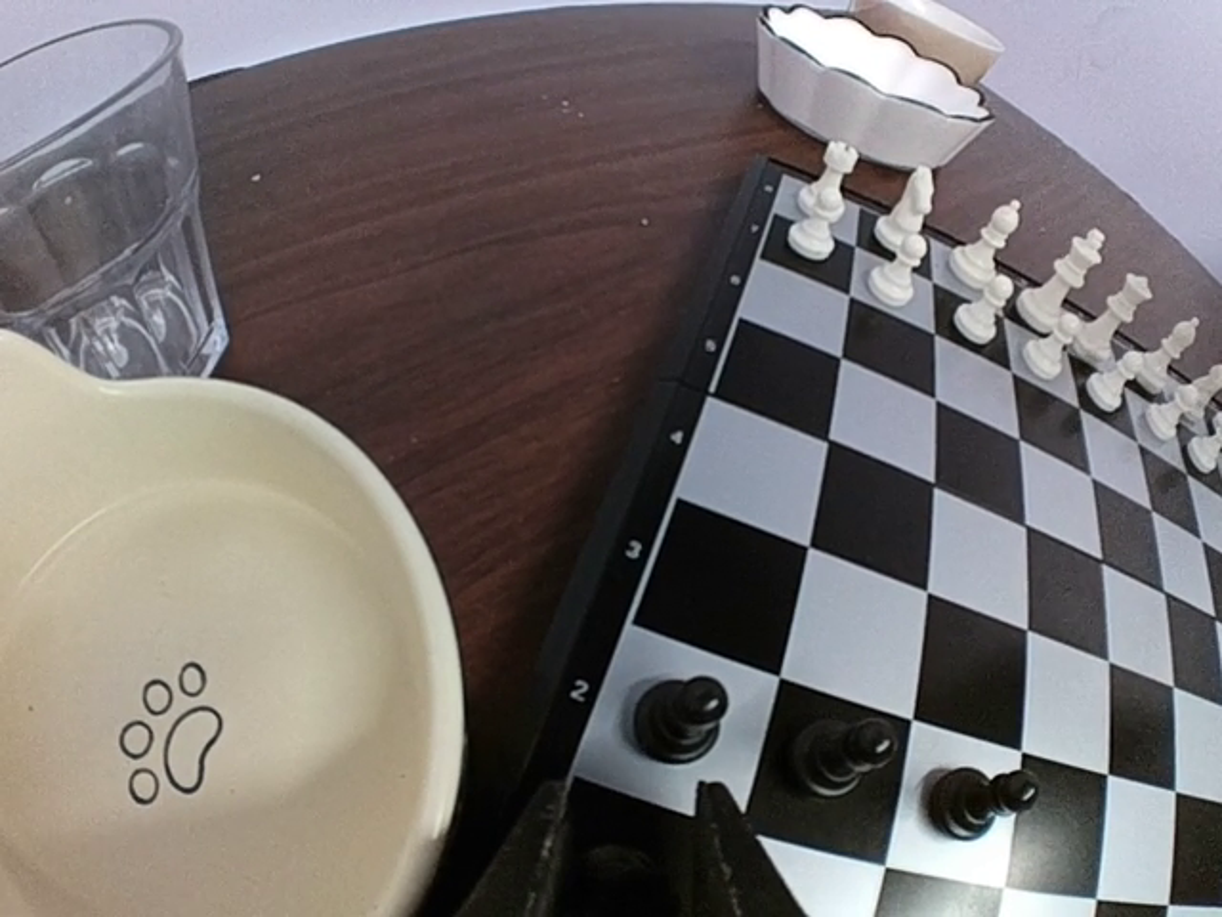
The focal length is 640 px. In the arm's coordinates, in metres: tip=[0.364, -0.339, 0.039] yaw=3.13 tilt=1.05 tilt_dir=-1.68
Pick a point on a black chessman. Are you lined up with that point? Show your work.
Black chessman: at (676, 721)
Where the gripper would land, going straight down: (625, 816)
Offset right in the picture ~ 0.007 m
Offset up in the picture ~ 0.015 m
Picture right, in the arm's axes = (cos(yaw), sin(yaw)) = (cos(3.13), sin(3.13)) = (-1.000, 0.012)
Picture up, in the arm's axes = (-sin(yaw), cos(yaw)) = (-0.012, -1.000)
Move = offset right * picture right + offset up * picture up = 0.007 * (-1.000, 0.012) + 0.015 * (-0.012, -1.000) = (-0.007, -0.015) m
Target = tip + move = (0.364, -0.339) + (-0.007, -0.015) = (0.357, -0.354) m
Distance to move = sqrt((-0.007)**2 + (-0.015)**2) = 0.017 m
Lined up (within 0.02 m)? 0.017 < 0.02, so yes
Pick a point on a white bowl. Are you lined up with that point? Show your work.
White bowl: at (850, 85)
Where the gripper would land, going straight down: (625, 816)
Offset right in the picture ~ 0.099 m
Offset up in the picture ~ 0.284 m
Picture right, in the arm's axes = (cos(yaw), sin(yaw)) = (cos(3.13), sin(3.13)) = (-1.000, 0.012)
Picture up, in the arm's axes = (-sin(yaw), cos(yaw)) = (-0.012, -1.000)
Move = offset right * picture right + offset up * picture up = 0.099 * (-1.000, 0.012) + 0.284 * (-0.012, -1.000) = (-0.102, -0.283) m
Target = tip + move = (0.364, -0.339) + (-0.102, -0.283) = (0.262, -0.622) m
Distance to move = sqrt((-0.102)**2 + (-0.283)**2) = 0.301 m
Lined up (within 0.02 m)? 0.301 >= 0.02, so no
